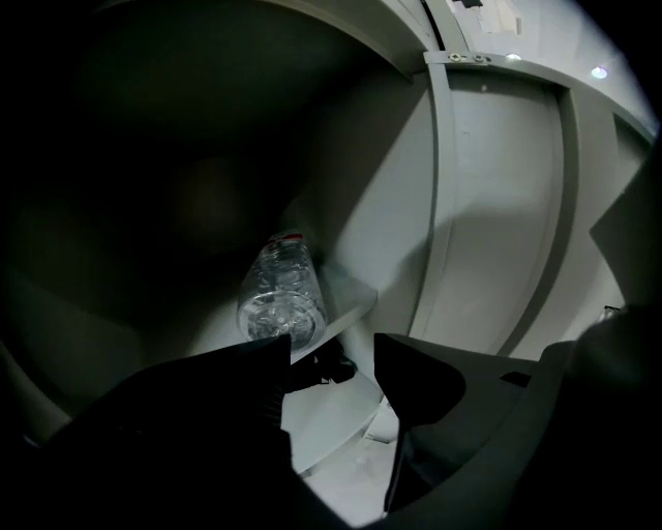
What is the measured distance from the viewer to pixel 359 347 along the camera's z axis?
0.792 feet

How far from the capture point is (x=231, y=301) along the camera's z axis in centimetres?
18.2

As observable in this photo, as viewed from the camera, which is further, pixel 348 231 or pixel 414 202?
pixel 348 231

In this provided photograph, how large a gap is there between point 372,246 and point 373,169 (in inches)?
3.04

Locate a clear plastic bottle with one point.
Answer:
[276, 294]

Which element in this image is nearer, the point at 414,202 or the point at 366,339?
the point at 414,202

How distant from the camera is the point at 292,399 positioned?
0.23 meters

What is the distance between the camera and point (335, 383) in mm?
257

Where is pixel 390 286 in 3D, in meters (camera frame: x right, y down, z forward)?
(0.063, 0.026, 0.158)

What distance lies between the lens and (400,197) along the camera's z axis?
12.0cm

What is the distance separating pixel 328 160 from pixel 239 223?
292 millimetres

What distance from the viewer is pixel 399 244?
13.6 cm

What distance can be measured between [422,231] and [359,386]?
29.3 centimetres

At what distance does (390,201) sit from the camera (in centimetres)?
12.9

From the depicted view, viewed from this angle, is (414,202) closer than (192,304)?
Yes

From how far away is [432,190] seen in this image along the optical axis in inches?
3.87

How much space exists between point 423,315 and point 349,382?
239mm

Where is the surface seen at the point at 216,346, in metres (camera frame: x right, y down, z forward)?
(-0.108, 0.080, 0.118)
